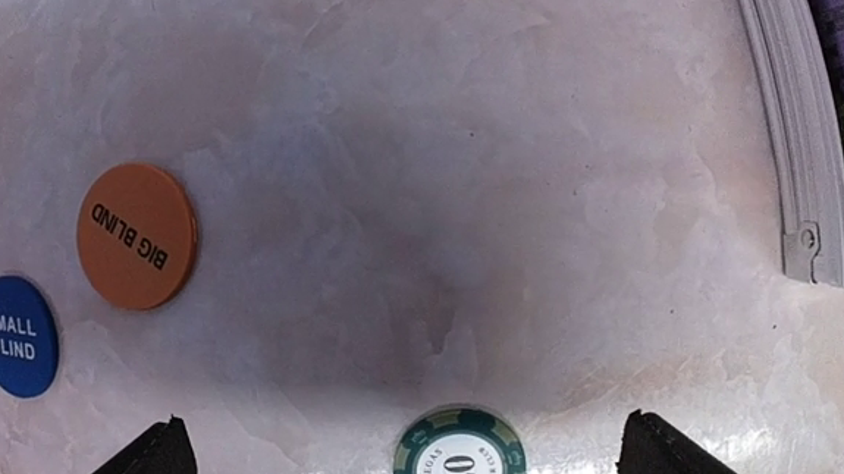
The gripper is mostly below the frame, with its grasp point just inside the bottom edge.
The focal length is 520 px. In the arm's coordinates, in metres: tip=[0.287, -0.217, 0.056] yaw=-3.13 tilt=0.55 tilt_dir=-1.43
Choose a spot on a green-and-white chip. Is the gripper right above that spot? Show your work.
Green-and-white chip: at (460, 464)
Spot straight below the gripper: (417, 386)
Gap right in the picture ≈ 0.013 m
Gap up in the picture ≈ -0.026 m
Picture right, in the arm's axes = (cos(yaw), sin(yaw)) = (cos(-3.13), sin(-3.13)) = (-1.000, -0.012)
Picture up, in the arm's axes = (-sin(yaw), cos(yaw)) = (0.012, -1.000)
Move = gap right * picture right + gap up * picture up = 0.013 * (-1.000, -0.012) + (-0.026) * (0.012, -1.000) = (-0.013, 0.026) m
Target = tip + move = (0.287, -0.217) + (-0.013, 0.026) = (0.274, -0.191) m
Length of the move = sqrt((-0.013)^2 + 0.026^2) = 0.029 m
Lined up (within 0.02 m)? 0.029 >= 0.02, so no
